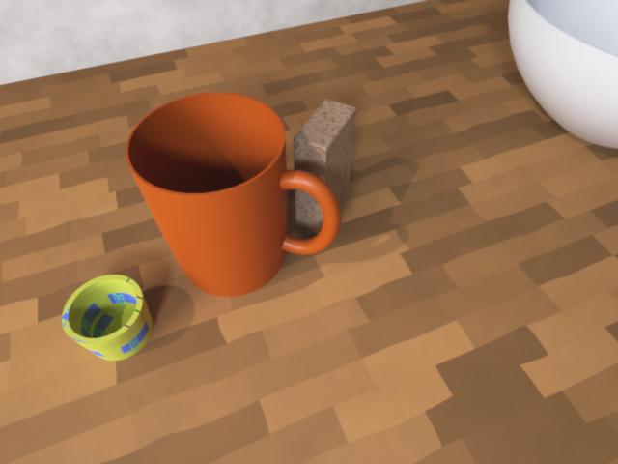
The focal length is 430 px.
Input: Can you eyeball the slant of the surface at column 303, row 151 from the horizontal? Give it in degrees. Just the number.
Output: 90
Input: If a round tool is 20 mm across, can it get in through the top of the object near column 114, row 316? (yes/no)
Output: yes
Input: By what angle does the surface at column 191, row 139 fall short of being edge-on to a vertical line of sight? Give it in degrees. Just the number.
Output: 2
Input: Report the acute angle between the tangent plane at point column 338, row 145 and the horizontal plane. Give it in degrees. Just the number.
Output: 90
